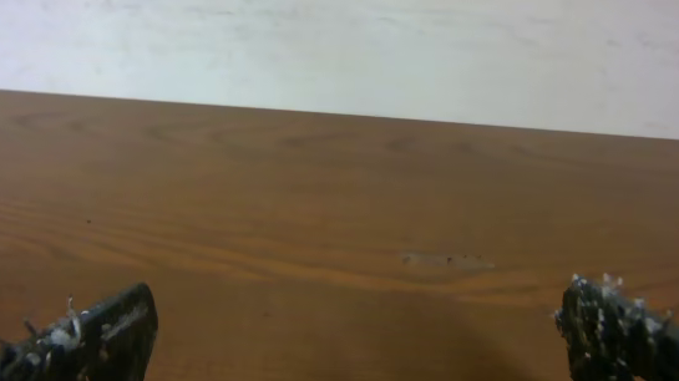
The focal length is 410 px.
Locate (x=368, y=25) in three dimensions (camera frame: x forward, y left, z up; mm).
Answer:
(519, -38, 215)

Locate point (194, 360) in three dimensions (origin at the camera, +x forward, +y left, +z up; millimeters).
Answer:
(271, 95, -112)

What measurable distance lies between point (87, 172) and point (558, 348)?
1.614 ft

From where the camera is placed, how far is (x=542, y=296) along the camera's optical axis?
320 mm

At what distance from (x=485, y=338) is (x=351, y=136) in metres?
0.327

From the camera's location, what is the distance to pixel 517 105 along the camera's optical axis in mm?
546

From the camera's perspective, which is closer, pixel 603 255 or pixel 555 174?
pixel 603 255

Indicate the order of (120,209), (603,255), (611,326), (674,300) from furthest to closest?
(120,209)
(603,255)
(674,300)
(611,326)

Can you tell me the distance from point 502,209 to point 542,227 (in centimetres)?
4.2

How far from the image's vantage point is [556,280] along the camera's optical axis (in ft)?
1.097

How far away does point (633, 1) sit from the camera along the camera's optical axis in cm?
46.3

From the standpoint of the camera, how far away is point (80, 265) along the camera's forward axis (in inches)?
13.43

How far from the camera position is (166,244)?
1.197 feet

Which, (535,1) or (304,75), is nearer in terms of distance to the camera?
(535,1)

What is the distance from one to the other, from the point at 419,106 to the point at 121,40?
439 millimetres

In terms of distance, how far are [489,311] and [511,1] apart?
1.245 feet

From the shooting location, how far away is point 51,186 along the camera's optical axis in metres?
0.436

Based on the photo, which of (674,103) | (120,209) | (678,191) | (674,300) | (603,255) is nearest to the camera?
(674,300)

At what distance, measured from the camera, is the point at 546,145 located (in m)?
0.539

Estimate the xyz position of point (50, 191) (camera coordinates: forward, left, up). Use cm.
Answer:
(43.0, 30.3, 0.0)

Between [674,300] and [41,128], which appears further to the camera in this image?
[41,128]

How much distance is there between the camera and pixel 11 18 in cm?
59.2

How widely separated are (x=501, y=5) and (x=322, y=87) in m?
0.255
